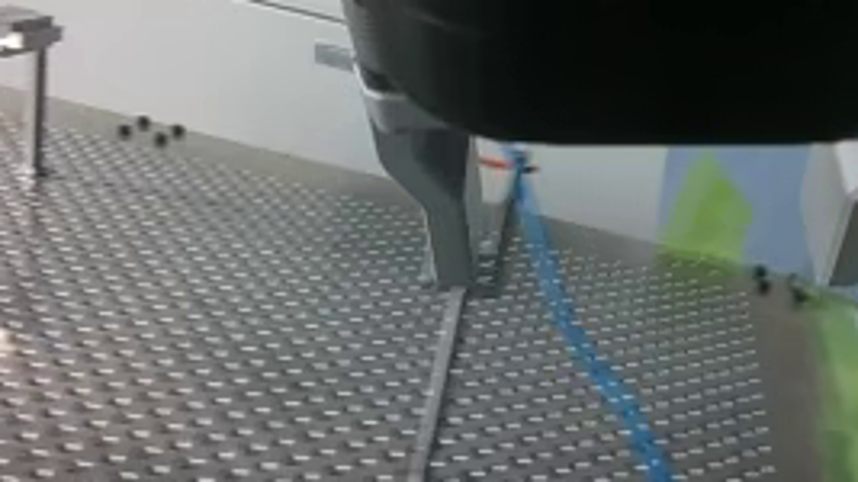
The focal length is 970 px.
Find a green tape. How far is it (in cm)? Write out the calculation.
Position in the image: (711, 210)
Edges: (676, 196), (748, 224)
Apparent size = sqrt((748 - 676)^2 + (224 - 196)^2) = 77 px
Real size ≈ 6.7 cm
Depth = focal length * real size / apparent size = 970 * 6.7 / 77 = 84.4 cm
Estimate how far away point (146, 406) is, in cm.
46.4
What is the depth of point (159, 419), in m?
0.457
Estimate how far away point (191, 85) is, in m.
1.299
